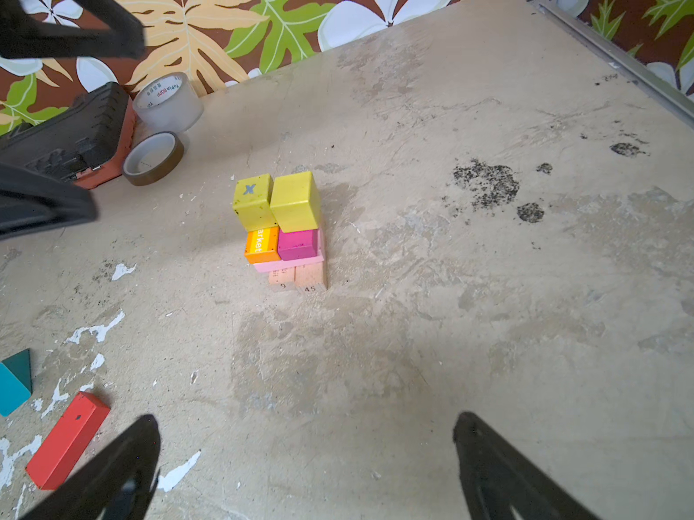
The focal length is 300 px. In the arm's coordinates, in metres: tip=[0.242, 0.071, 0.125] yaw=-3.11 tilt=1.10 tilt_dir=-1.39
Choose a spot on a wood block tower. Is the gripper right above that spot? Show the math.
Wood block tower: pixel (285, 229)
Spot straight below the gripper: (356, 456)
Error right in the image ~ -0.033 m
Error up in the image ~ 0.141 m
Image right, in the arm's axes = (cos(yaw), sin(yaw)) = (cos(-3.11), sin(-3.11)) = (-1.000, -0.032)
Image up, in the arm's axes = (-sin(yaw), cos(yaw)) = (0.032, -1.000)
Move = error right * image right + error up * image up = -0.033 * (-1.000, -0.032) + 0.141 * (0.032, -1.000) = (0.038, -0.140) m
Goal = tip + move = (0.242, 0.071) + (0.038, -0.140) = (0.280, -0.069) m
Length of the move = sqrt(0.038**2 + (-0.140)**2) = 0.145 m
Lined up (within 0.02 m)? 0.145 >= 0.02, so no
